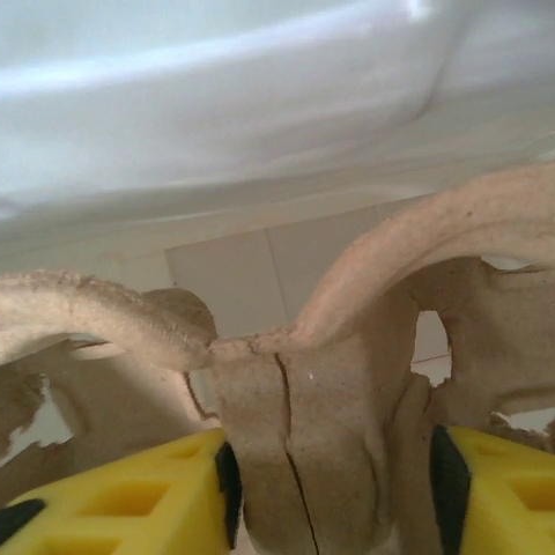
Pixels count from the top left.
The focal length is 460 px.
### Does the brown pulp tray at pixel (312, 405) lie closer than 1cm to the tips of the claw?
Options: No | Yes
No

